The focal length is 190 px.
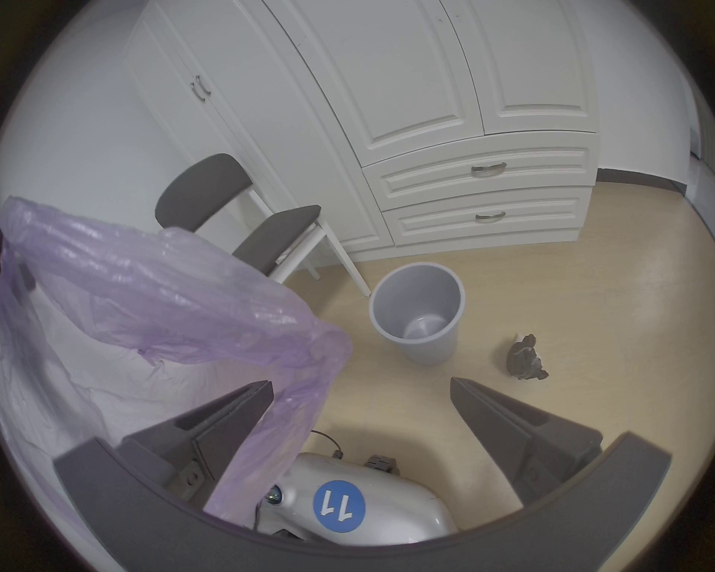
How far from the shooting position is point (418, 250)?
837 millimetres

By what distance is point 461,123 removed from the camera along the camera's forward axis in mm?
394

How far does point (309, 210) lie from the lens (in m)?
0.544

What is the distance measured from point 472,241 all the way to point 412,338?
465mm

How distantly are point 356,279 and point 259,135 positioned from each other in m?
0.673

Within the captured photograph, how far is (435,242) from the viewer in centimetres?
77.3

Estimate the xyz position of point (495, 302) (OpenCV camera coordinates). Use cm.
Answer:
(46.7, 5.2, 56.3)

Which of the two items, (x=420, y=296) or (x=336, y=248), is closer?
(x=420, y=296)

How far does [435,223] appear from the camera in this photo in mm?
696

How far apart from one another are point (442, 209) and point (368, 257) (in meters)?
0.437

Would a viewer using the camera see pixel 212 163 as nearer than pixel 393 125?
No

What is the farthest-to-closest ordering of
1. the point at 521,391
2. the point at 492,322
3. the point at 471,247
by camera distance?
the point at 471,247 → the point at 492,322 → the point at 521,391

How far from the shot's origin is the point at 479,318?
0.559 metres

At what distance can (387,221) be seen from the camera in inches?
29.56

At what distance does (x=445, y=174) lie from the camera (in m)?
0.527

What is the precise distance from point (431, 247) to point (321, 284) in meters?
0.596

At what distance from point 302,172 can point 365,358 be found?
730 millimetres

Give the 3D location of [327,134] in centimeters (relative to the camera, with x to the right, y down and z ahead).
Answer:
(-9.6, -49.1, 52.3)

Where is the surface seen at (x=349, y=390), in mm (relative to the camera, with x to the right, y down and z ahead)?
(-26, 353, 607)

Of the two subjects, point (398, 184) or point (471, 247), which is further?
point (471, 247)

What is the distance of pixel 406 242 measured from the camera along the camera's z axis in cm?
81.4

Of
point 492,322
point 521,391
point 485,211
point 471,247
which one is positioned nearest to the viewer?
point 521,391

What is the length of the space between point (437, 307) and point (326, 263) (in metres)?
0.702
